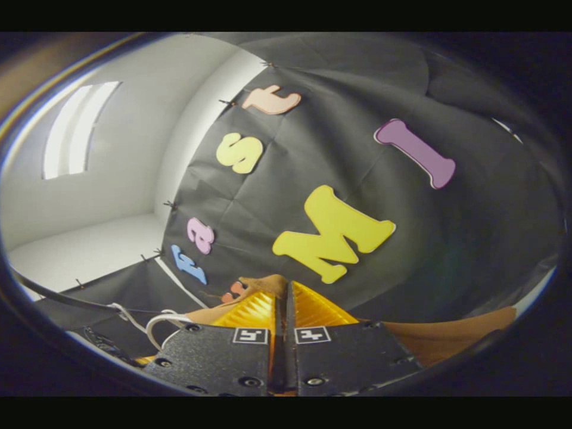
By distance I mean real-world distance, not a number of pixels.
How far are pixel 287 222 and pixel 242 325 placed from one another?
0.481 m

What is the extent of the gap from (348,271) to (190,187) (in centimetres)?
75.3

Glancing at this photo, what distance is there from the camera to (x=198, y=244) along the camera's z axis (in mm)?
813

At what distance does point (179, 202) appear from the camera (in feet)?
2.692

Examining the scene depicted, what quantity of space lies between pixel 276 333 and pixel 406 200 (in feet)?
1.425

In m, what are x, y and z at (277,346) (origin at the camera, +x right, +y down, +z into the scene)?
(-0.003, 0.068, 0.060)

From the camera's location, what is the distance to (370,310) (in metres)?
0.511

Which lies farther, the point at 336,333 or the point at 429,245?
the point at 429,245

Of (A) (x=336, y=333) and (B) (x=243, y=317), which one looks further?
(B) (x=243, y=317)

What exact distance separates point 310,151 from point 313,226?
242 millimetres

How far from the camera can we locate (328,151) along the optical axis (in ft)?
1.420

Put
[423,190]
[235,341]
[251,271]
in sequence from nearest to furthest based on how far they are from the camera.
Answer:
[235,341] → [423,190] → [251,271]

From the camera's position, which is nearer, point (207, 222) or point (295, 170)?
point (295, 170)

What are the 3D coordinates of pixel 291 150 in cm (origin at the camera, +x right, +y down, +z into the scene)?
(1.5, -20.9, 48.8)

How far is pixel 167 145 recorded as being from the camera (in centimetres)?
106.5

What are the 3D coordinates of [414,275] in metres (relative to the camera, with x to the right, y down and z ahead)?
(0.396, 0.198, 0.406)

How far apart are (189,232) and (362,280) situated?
81.4 cm

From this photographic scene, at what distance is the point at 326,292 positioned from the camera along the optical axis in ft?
1.893

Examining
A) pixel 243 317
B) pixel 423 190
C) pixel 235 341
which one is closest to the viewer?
pixel 235 341

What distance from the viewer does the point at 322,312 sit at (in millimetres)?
91

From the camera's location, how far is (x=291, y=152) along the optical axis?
49.0cm

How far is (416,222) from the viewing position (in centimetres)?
36.5

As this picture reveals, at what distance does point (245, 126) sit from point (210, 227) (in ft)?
1.643
